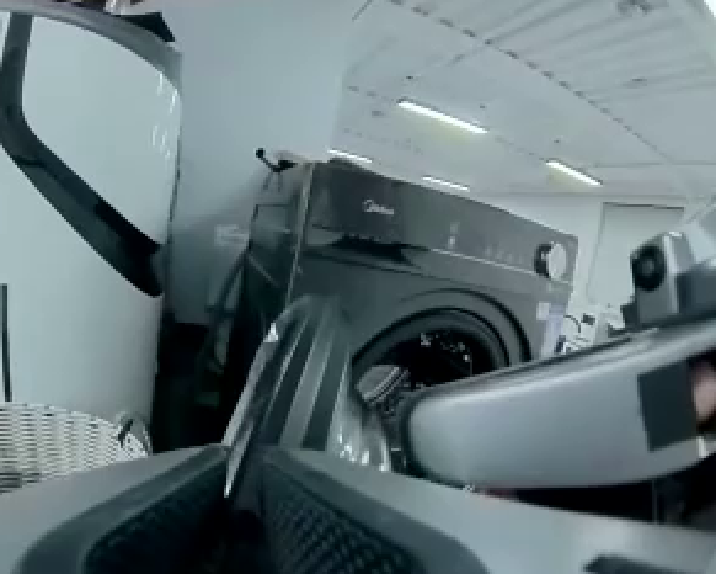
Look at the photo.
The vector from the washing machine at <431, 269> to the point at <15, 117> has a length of 67.3 cm.
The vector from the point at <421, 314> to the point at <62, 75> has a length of 67.4 cm.
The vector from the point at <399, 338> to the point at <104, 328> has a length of 48.1 cm.
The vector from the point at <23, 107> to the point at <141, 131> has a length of 18.9 cm.
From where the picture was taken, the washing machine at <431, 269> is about 60.2 cm away.
